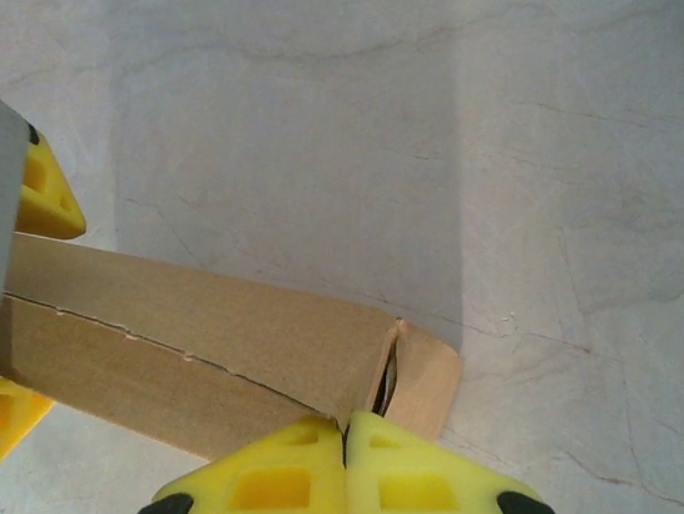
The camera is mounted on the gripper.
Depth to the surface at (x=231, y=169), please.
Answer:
30.7 centimeters
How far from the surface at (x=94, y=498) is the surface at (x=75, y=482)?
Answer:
1.7 centimeters
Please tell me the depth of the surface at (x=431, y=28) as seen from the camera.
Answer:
28.6 centimeters
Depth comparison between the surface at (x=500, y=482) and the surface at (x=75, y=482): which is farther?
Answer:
The surface at (x=75, y=482)
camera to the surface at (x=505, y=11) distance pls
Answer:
27.3 centimeters
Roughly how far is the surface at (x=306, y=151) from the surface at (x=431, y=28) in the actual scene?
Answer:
10.2 centimeters
